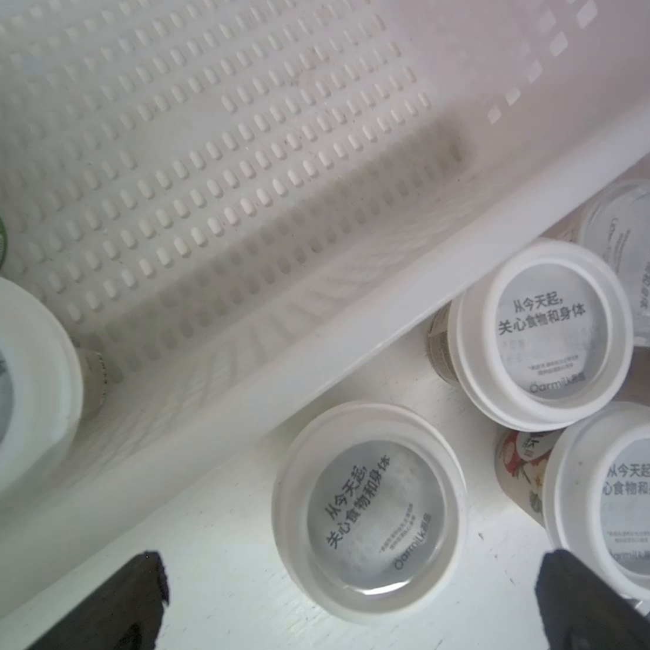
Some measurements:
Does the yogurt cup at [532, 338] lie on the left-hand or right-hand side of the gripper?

right

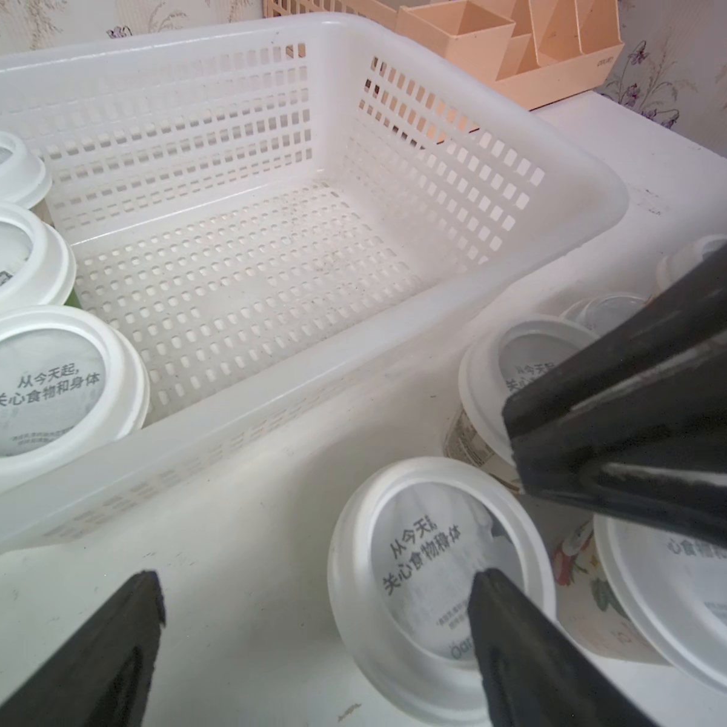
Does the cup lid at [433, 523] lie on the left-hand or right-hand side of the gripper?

right

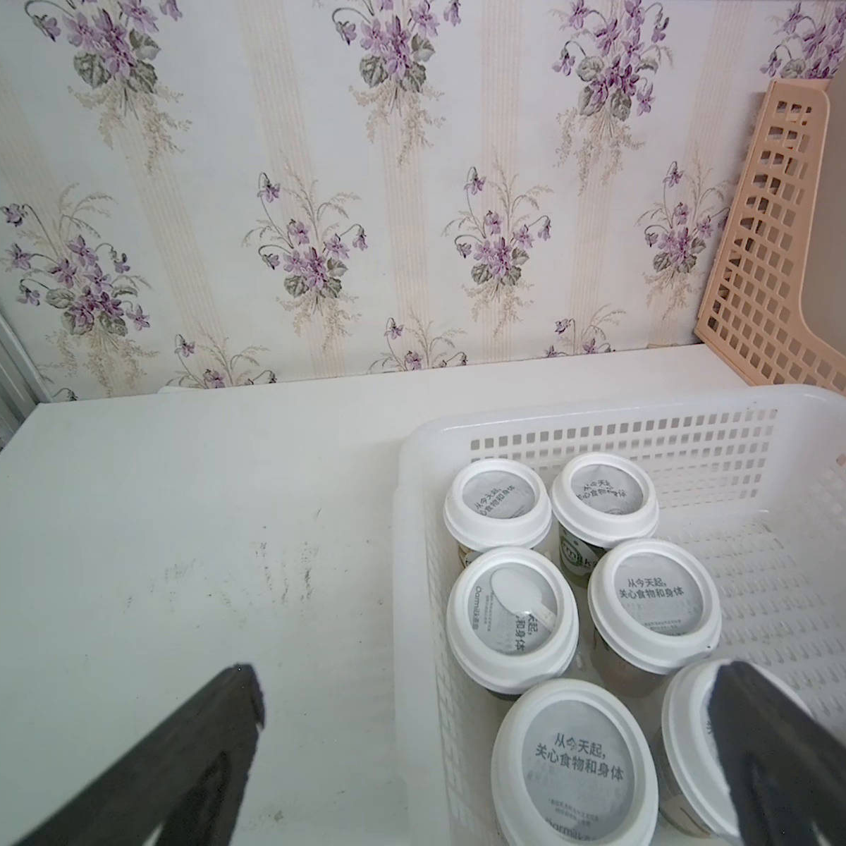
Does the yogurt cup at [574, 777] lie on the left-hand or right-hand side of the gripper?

right

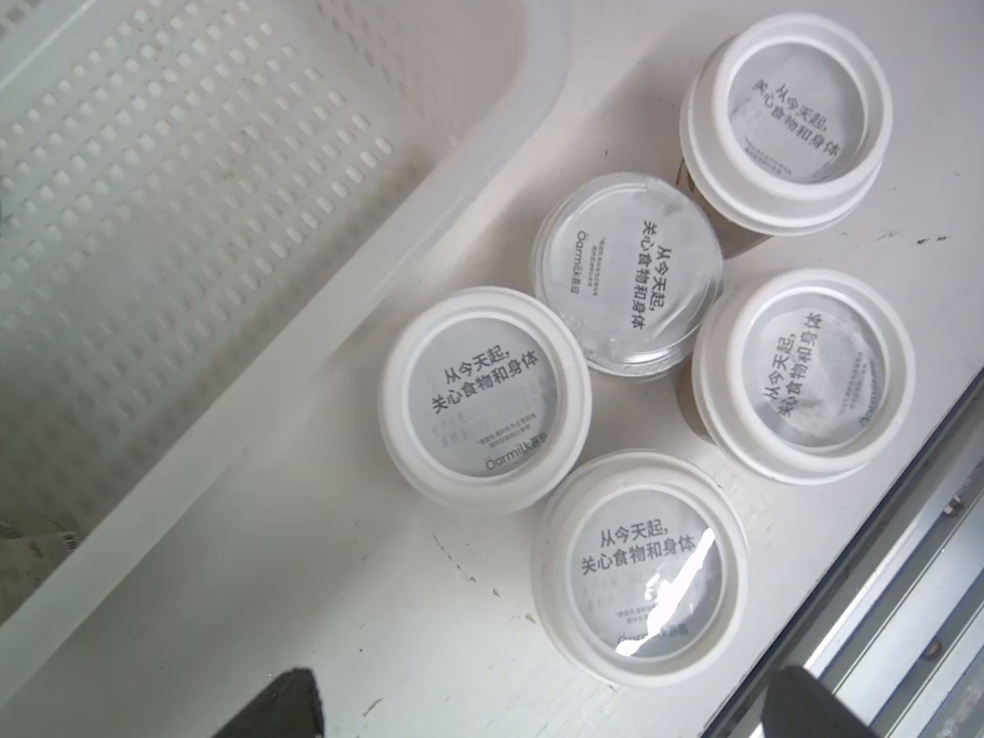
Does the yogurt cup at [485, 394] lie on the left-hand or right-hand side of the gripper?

left

